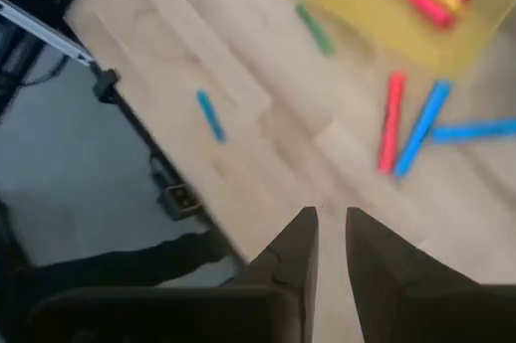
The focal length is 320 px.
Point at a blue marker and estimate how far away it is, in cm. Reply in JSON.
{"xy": [439, 93], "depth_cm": 37.6}
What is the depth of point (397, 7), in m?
0.396
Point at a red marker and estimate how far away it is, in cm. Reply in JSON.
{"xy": [397, 78], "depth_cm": 39.2}
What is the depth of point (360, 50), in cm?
41.4
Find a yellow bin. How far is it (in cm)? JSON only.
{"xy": [369, 5], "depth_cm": 40.7}
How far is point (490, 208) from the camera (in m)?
0.378
